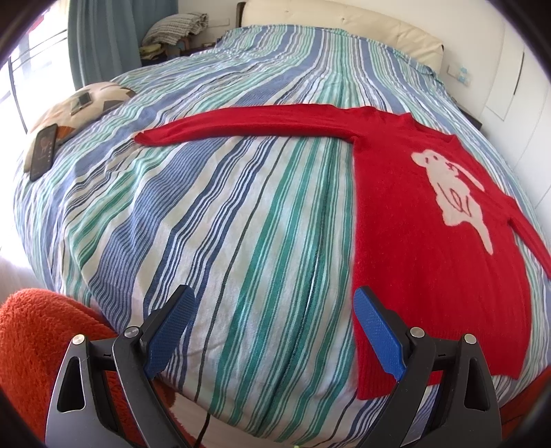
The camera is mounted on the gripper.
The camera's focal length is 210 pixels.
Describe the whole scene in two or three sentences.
A red long-sleeved garment with a pale patch on it is spread out on a bed with a striped cover in blue, green, white and dark tones. Two dark gripper fingers reach in from the bottom of the view. A dark rectangular object rests on a patterned surface at the left, and something fuzzy and orange-red is in the lower left corner.
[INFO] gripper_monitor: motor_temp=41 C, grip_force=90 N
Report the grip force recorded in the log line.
The recorded grip force is 90 N.
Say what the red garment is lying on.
The red garment is lying on a striped bedspread.
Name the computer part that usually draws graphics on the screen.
The graphics card (GPU)
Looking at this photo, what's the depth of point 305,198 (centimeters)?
Approximately 19.8 cm.
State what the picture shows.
The picture shows a gripper's view of a red long-sleeved garment laid out on a bed with a striped cover.
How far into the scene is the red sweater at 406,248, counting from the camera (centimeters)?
16.0 cm, roughly.
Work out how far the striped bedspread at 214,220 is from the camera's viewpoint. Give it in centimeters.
That's 17.8 cm.
